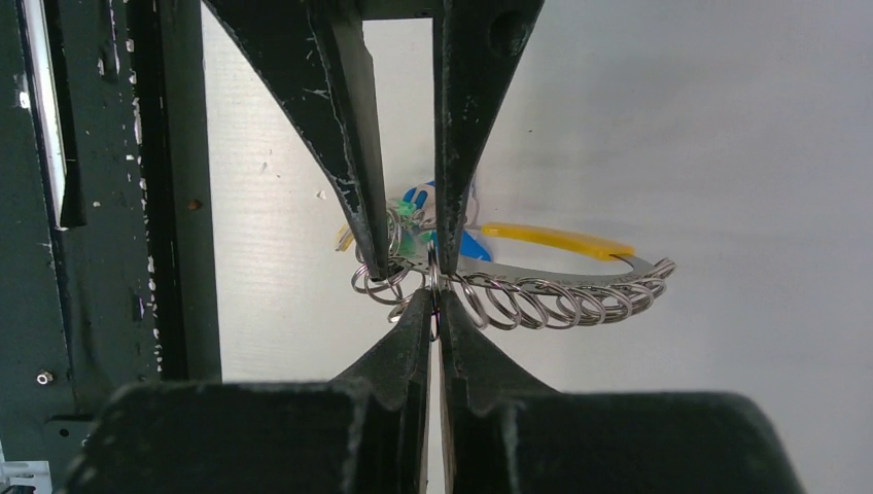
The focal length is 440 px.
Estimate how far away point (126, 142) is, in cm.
26.9
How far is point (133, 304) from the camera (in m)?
0.29
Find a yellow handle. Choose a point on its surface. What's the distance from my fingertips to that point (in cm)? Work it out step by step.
Where the fingertips would meet: pixel (434, 298), depth ≈ 14.9 cm
Yellow handle: pixel (598, 247), depth ≈ 28.4 cm
Ahead = object depth − fingertip depth = 28.4 − 14.9 = 13.5 cm
Right of the fingertips ≈ 10.3 cm
Down from the fingertips ≈ -1.7 cm
Total distance = √(ahead² + right² + down²) = √(13.5² + 10.3² + (-1.7)²) = 17.1 cm
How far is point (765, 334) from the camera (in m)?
0.30
